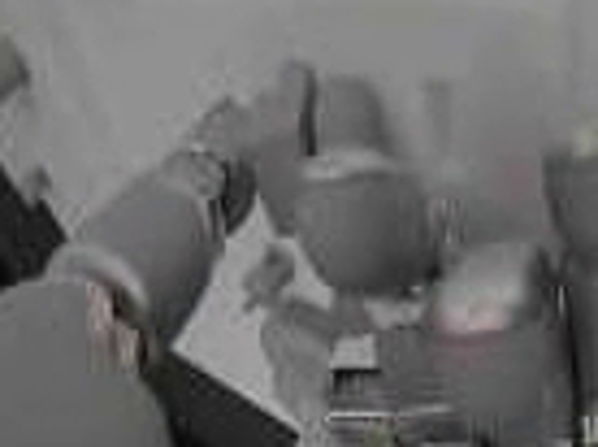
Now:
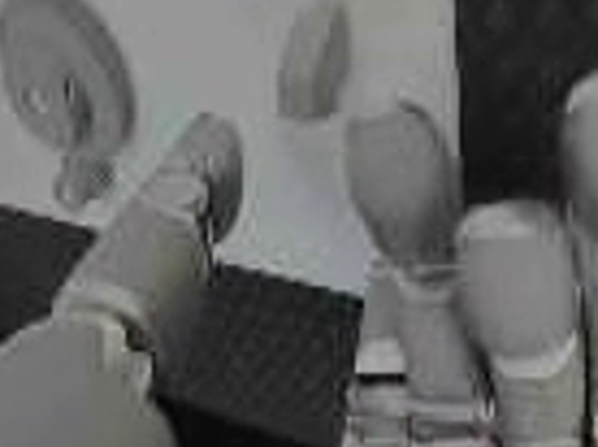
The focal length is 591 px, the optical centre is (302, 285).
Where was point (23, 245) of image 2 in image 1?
[221, 396]
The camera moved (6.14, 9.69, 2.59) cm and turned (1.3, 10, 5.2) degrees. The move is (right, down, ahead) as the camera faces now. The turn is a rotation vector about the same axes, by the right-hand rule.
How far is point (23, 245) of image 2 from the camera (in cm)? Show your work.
Match in image 1: (221, 396)
Lens distortion: too large to triangulate
Depth by eye ≈ 35.1 cm
